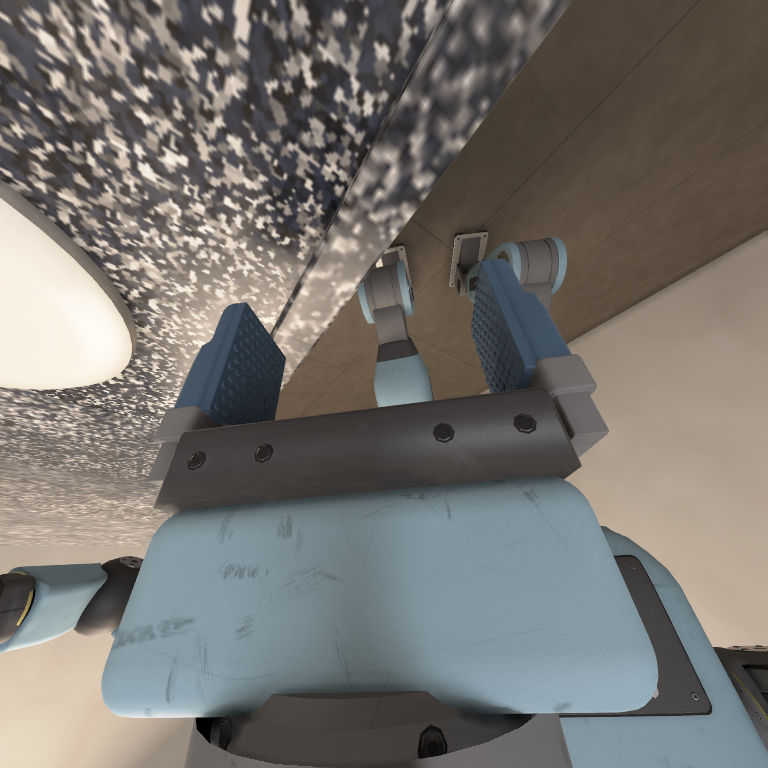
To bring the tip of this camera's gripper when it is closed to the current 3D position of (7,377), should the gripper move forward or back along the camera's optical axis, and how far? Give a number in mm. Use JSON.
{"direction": "forward", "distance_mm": 67}

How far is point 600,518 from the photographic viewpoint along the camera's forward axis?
1250 mm

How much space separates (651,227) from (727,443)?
84.8 cm

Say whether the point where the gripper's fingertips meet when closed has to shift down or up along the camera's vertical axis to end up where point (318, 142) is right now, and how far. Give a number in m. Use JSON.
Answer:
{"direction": "up", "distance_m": 0.066}

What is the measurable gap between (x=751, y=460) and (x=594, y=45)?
1.356 meters

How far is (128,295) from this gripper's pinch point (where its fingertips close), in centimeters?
14.9

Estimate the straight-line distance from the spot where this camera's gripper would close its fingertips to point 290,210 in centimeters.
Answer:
6.3

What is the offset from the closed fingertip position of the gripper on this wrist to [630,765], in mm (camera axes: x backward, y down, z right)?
(-168, 432, 267)

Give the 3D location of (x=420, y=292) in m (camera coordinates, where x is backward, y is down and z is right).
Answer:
(-1.262, -0.412, 0.164)

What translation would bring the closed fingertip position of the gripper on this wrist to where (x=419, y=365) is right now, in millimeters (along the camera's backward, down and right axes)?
(-532, -13, 91)

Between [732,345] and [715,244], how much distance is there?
425 millimetres

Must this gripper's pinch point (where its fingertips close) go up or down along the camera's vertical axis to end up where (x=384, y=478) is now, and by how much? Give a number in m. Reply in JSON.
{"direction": "down", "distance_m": 0.051}

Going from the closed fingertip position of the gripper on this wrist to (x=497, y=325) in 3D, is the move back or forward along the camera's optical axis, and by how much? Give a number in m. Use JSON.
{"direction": "back", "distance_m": 0.031}

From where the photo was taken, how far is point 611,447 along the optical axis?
50.95 inches

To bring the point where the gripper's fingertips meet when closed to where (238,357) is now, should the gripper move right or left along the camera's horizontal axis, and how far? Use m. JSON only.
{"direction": "left", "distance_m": 0.047}

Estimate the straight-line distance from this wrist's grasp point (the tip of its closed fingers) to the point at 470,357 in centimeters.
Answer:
162.9

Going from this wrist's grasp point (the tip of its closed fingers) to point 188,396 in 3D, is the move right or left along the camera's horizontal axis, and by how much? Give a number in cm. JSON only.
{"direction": "left", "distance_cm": 5.6}

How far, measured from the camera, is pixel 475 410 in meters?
0.065

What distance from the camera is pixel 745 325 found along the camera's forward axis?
1.071m

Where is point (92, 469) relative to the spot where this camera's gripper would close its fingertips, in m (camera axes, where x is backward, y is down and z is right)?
(-0.262, 0.149, -0.398)
